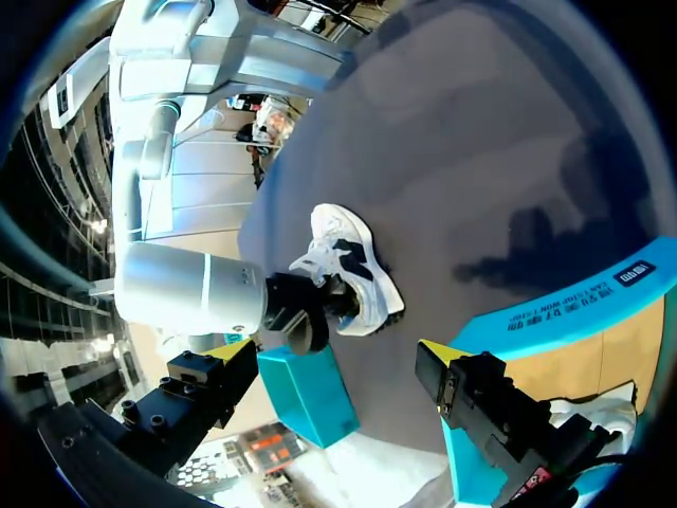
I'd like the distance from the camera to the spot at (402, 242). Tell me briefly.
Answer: Looking through the camera, the spot at (402, 242) is about 38.3 centimetres away.
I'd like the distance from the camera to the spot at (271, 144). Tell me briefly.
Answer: Looking through the camera, the spot at (271, 144) is about 234.4 centimetres away.
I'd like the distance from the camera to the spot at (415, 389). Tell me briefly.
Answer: Looking through the camera, the spot at (415, 389) is about 38.6 centimetres away.
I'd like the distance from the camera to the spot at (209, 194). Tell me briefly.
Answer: Looking through the camera, the spot at (209, 194) is about 226.9 centimetres away.
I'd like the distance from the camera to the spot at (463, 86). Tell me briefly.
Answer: Looking through the camera, the spot at (463, 86) is about 23.1 centimetres away.
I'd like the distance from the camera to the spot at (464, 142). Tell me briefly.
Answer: Looking through the camera, the spot at (464, 142) is about 26.2 centimetres away.
